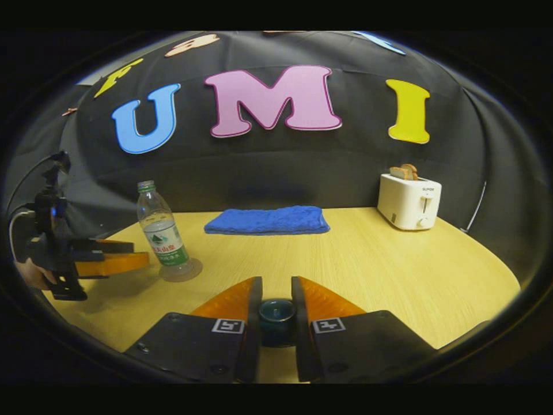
Which one is closer up, point (218,253) or point (366,271)?
Point (218,253) and point (366,271) differ in depth, and the closer of them is point (366,271).
Which one is closer up, point (408,301) or point (387,197)?
Point (408,301) and point (387,197) differ in depth, and the closer of them is point (408,301).
Which one is closer up, point (180,320) or point (240,90)?
Point (180,320) and point (240,90) differ in depth, and the closer of them is point (180,320).
